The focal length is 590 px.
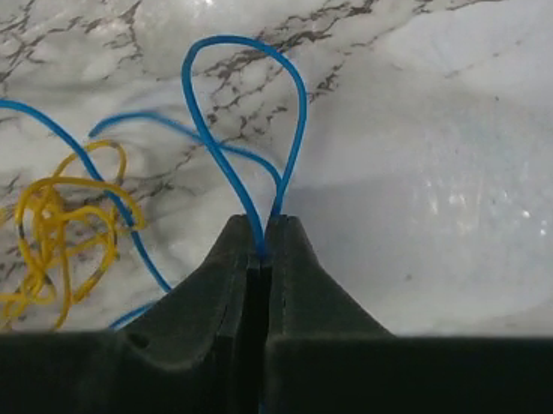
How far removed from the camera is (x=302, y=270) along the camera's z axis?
0.341ft

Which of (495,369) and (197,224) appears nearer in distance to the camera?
(495,369)

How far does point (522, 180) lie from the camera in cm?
15.7

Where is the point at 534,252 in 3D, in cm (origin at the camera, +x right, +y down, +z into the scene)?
(7.1, 1.3, 16.2)

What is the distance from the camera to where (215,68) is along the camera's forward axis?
15.7 cm

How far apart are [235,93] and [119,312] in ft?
0.250

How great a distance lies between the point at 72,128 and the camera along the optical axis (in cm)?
16.7

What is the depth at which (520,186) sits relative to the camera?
0.157m

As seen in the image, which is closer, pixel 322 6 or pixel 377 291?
pixel 322 6

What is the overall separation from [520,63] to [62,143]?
0.417 ft

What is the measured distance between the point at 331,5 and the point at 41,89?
0.275 feet

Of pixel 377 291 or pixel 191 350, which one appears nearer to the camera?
pixel 191 350

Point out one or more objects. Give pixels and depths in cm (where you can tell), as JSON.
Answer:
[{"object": "marble table", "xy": [484, 14], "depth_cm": 14.5}, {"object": "blue wire", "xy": [244, 39]}]

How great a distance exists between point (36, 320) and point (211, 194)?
0.070 meters

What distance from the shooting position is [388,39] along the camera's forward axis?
0.149 meters

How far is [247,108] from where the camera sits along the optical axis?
159 millimetres

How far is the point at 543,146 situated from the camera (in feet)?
0.503

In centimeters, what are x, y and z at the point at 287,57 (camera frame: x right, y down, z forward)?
(0.3, -4.0, 15.4)
